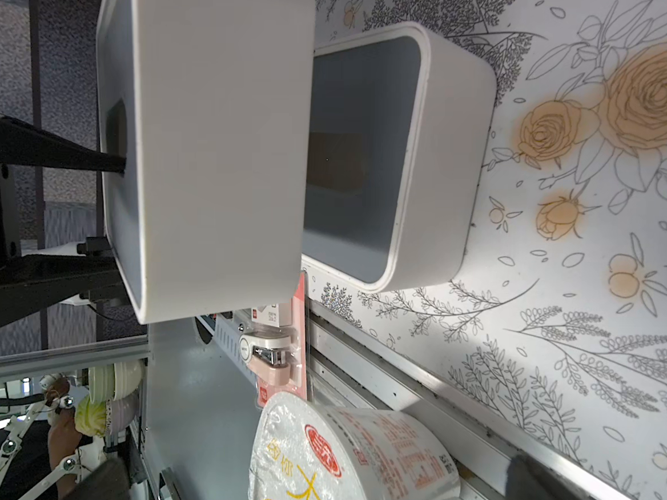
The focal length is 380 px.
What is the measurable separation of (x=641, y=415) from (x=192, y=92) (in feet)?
0.684

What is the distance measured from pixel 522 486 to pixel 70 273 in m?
0.203

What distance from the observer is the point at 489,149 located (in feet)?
0.703

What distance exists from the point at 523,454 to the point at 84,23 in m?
0.802

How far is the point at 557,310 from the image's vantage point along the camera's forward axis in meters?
0.190

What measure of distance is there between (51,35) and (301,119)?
2.287 ft

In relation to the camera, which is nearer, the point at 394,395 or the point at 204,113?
the point at 204,113

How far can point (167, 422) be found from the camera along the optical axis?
0.712 meters

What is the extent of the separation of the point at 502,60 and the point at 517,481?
19.0cm

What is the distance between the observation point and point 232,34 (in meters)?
0.119

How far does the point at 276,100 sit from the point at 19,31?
69.7 centimetres

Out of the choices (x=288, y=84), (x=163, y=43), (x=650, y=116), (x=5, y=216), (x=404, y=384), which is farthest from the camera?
(x=404, y=384)

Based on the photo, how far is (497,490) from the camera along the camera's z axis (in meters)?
0.217

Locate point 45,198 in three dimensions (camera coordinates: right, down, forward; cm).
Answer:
(-50.5, -8.3, 64.6)

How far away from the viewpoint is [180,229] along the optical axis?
122 millimetres

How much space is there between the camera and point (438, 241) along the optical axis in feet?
0.676

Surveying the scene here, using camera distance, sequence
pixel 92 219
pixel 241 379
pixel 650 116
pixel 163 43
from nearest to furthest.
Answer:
pixel 163 43 → pixel 650 116 → pixel 241 379 → pixel 92 219

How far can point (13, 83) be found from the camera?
0.581 m

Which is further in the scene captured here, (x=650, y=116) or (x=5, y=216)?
(x=5, y=216)

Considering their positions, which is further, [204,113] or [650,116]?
[650,116]

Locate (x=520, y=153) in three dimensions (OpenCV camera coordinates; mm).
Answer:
(94, -45, 202)

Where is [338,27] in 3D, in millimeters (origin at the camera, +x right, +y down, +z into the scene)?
(3, -164, 308)

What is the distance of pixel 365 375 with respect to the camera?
0.295 m
